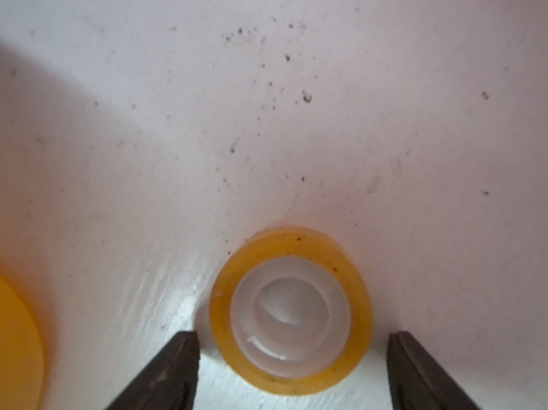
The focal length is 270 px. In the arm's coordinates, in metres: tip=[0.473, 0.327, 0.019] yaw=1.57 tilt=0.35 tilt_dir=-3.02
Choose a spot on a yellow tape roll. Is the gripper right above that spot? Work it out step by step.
Yellow tape roll: at (290, 309)
Spot straight below the gripper: (303, 343)
Error right in the image: about -0.005 m
Error up in the image: about 0.012 m
Image right, in the arm's axes = (cos(yaw), sin(yaw)) = (cos(1.57), sin(1.57)) = (0.001, 1.000)
Image up, in the arm's axes = (-sin(yaw), cos(yaw)) = (-1.000, 0.001)
Move = error right * image right + error up * image up = -0.005 * (0.001, 1.000) + 0.012 * (-1.000, 0.001) = (-0.012, -0.005) m
Target = tip + move = (0.473, 0.327) + (-0.012, -0.005) = (0.461, 0.322) m
Length of the move = sqrt((-0.012)^2 + (-0.005)^2) = 0.013 m
Lined up (within 0.02 m)? 0.013 < 0.02, so yes
